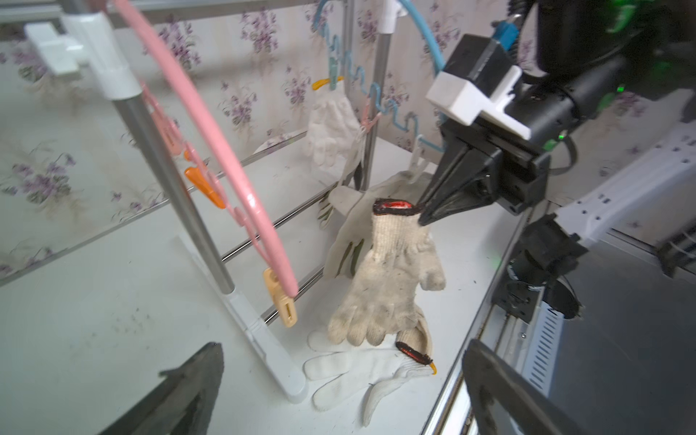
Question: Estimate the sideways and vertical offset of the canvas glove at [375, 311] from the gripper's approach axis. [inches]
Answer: right 1.6 inches / down 6.2 inches

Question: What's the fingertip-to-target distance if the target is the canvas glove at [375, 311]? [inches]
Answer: 9.1 inches

